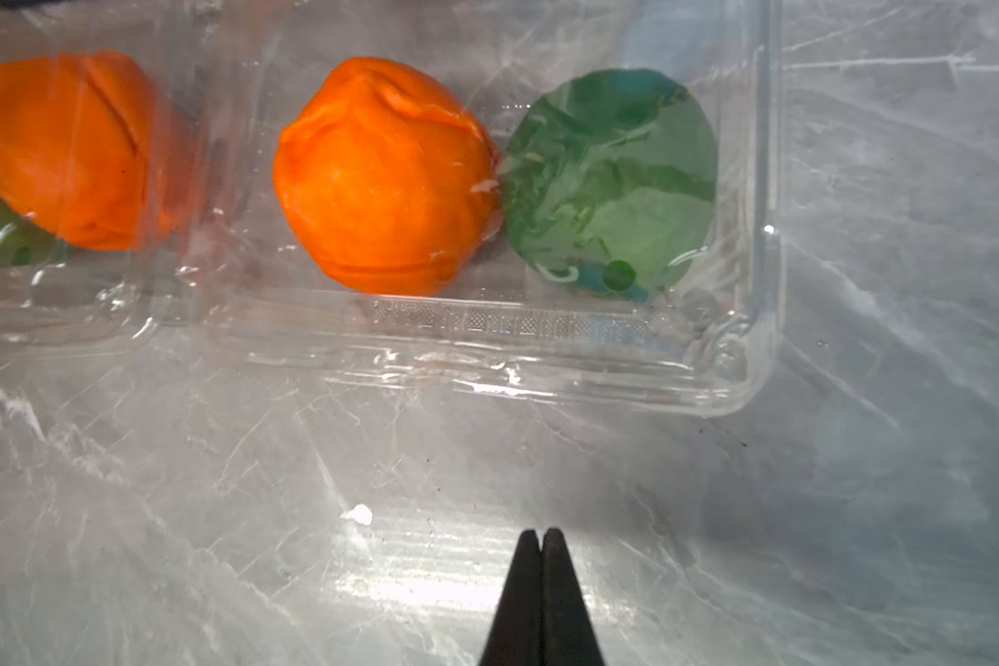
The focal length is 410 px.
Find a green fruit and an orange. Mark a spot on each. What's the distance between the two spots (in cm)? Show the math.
Green fruit: at (608, 166), depth ≈ 11.4 cm
Orange: at (385, 186), depth ≈ 11.3 cm
Gap in the image plane ≈ 6.2 cm
Depth gap = 11.4 - 11.3 = 0.1 cm
Straight-line distance = √(gap in the image plane² + depth gap²) = √(6.2² + 0.1²) = 6.2 cm
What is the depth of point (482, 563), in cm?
16.3
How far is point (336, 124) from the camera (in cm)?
11.4
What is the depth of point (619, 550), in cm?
15.7
